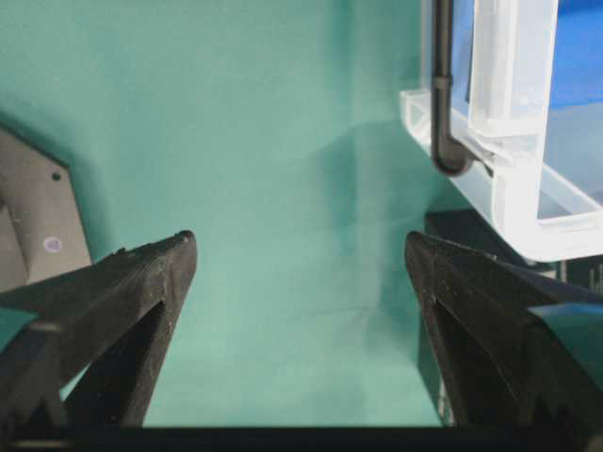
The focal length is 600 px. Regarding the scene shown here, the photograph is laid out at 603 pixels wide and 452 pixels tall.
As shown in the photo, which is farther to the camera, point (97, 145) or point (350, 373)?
point (350, 373)

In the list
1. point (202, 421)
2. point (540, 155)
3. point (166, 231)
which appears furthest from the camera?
point (202, 421)

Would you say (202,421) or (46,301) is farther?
(202,421)

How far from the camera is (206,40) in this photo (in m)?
0.36

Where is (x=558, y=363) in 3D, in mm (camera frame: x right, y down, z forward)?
(40, 21, 89)

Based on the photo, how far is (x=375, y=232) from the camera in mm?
434

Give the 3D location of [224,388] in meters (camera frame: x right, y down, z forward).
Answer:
(-0.053, 0.131, 0.471)

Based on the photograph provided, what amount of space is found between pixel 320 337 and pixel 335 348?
1.7cm

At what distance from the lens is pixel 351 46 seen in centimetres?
37.7

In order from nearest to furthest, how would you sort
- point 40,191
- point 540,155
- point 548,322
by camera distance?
point 548,322 → point 540,155 → point 40,191

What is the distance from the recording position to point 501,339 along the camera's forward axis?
9.9cm

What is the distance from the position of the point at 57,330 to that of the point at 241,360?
0.38 m

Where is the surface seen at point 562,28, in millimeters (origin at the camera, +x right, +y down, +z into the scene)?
(172, -123, 380)

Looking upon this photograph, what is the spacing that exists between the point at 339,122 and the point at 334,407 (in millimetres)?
241

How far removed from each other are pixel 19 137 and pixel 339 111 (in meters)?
0.20

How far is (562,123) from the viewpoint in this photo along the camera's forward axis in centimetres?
40.5

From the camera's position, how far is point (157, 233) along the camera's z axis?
0.41 metres

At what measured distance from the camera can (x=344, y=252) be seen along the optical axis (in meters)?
0.44

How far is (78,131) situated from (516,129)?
0.857 feet

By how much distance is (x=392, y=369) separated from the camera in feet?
1.60

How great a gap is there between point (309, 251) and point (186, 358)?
0.411 ft

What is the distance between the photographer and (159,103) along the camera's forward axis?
1.221 feet

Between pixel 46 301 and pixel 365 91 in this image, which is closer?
pixel 46 301
